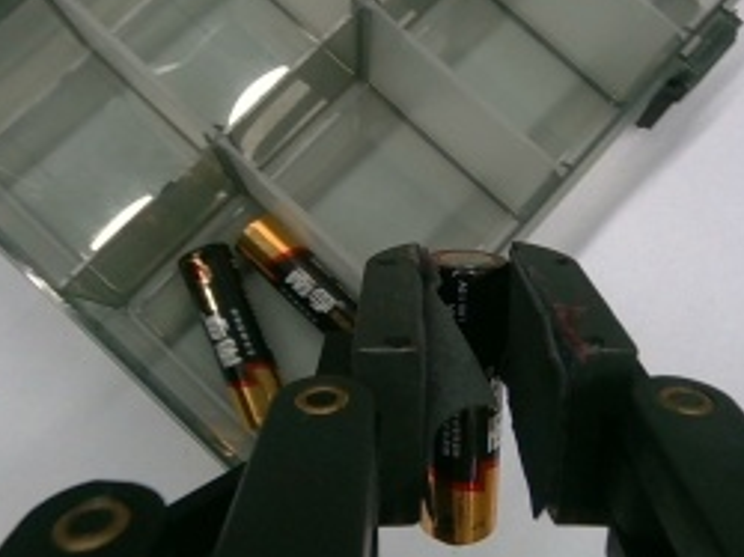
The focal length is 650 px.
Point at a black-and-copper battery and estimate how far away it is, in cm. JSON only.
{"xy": [206, 266], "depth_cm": 16.6}
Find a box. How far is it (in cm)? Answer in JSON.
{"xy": [441, 19], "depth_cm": 19.7}
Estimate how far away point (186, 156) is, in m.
0.18
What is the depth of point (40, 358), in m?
0.17
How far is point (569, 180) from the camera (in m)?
0.15
